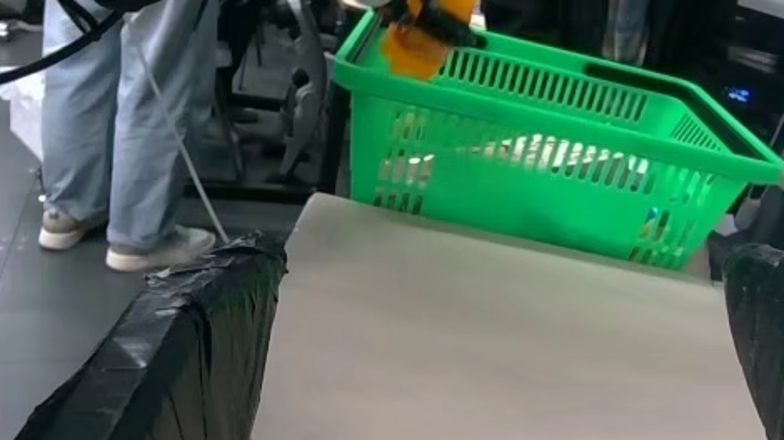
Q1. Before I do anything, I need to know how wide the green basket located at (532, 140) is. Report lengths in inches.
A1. about 14.1 inches

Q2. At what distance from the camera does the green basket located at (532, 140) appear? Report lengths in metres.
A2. about 0.578 metres

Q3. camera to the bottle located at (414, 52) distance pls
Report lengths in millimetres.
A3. about 559 millimetres

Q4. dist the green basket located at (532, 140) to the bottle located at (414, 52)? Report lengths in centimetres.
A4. about 12.9 centimetres

